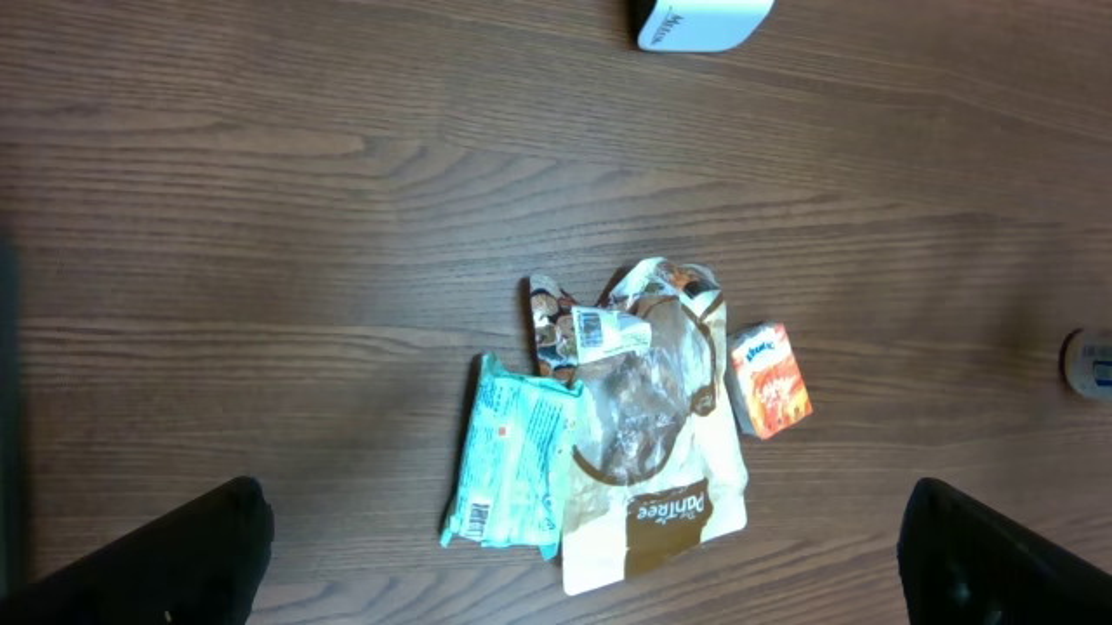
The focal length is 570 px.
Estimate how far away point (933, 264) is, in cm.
49.2
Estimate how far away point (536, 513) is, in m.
0.369
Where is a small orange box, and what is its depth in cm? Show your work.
Location: (770, 400)
Opposite edges: (746, 330), (780, 430)
Apparent size = √((780 − 746)² + (430 − 330)²) = 106 px
Physical size ≈ 8.0 cm
Depth = focal length × physical size ÷ apparent size = 570 × 8.0 ÷ 106 = 43.0 cm
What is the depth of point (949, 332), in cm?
49.6
